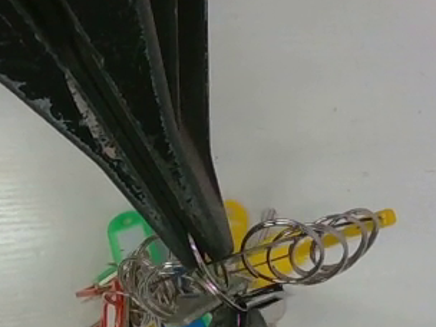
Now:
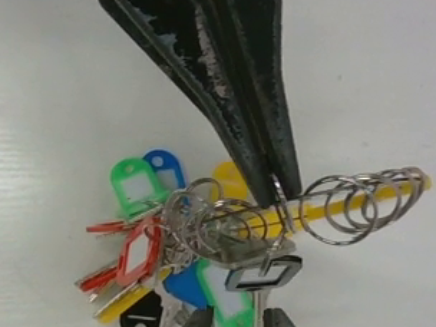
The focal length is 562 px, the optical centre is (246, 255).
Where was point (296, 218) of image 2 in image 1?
moved
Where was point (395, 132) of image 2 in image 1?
[395, 160]
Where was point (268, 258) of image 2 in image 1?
moved
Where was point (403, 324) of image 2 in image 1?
out of view
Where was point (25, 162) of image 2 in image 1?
[26, 216]
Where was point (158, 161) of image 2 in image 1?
hidden
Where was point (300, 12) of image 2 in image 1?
[291, 49]
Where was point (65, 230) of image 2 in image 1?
[67, 279]
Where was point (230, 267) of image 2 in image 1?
moved
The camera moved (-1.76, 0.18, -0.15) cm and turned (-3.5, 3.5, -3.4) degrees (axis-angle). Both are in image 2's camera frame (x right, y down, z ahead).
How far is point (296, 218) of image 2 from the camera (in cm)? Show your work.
In image 1: it moved, so can't triangulate
Depth ~ 16.2 cm
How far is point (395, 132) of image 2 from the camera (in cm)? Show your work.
In image 1: (395, 160)
Lens distortion: small
Corrected for the turn = (395, 160) rotated by (3.5, -3.5, 3.4) degrees = (367, 134)
Disparity in x = 367 - 395 = -28 px
Pixels from centre = 367 - 246 = 121 px
Depth = (focal length * move right - pixels from centre * move ahead) / disparity = (562 * (-1.76) - 121 * (-0.15)) / (-28) = (-989.12 - (-18.15)) / (-28) = -970.97 / (-28) = 34.7 cm
